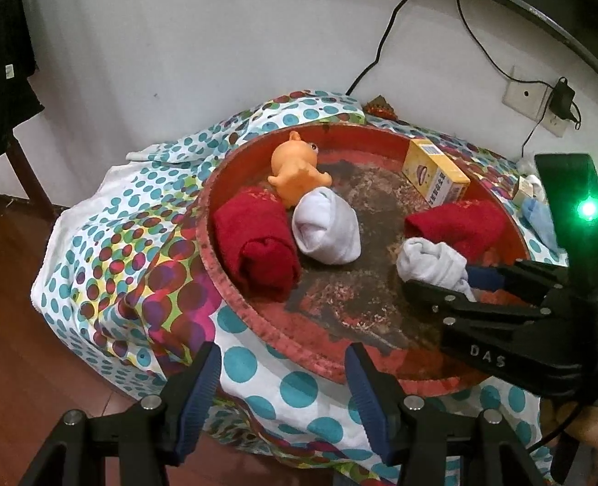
The distance from the camera to the white sock located at (429, 263) is 18.6 cm.
Weighing pixel (364, 236) against pixel (187, 186) for camera distance, the nearer is pixel (364, 236).
The direct distance between pixel (364, 236) and the white sock located at (429, 263) works out to 8.1 cm.
As far as I can tell, pixel (51, 298) is 31.4 cm from the camera.
